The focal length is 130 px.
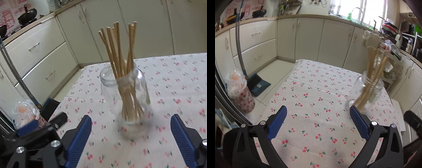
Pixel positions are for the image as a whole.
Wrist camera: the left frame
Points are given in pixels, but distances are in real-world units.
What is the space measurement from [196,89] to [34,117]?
2.745ft

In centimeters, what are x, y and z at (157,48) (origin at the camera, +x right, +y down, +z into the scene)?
(45.2, -30.6, 102.2)

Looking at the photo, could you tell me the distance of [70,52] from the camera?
1.512 m

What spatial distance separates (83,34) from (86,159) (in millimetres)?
1254

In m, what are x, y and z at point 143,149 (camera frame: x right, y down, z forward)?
(0.067, 0.119, 0.209)

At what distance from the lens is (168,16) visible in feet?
2.600

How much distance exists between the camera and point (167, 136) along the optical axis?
209 millimetres

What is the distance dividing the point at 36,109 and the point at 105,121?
2.224 feet

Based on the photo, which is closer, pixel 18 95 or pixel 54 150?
pixel 54 150

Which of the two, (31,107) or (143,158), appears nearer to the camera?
(143,158)

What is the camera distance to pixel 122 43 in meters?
1.158

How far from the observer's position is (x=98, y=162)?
8.72 inches

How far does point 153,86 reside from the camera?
0.328 meters

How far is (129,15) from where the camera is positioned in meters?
0.949

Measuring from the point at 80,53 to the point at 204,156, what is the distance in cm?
153.2

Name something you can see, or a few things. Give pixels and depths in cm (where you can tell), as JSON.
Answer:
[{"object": "clear glass jar", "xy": [130, 98]}, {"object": "cherry-print tablecloth", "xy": [183, 94], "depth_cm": 26.4}]

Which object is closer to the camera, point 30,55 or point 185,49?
point 185,49

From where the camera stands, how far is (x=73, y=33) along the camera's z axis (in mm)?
1333
